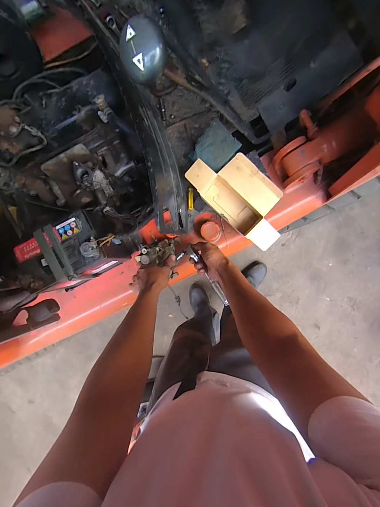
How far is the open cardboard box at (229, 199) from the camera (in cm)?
61.9
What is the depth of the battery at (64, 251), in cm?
55.2
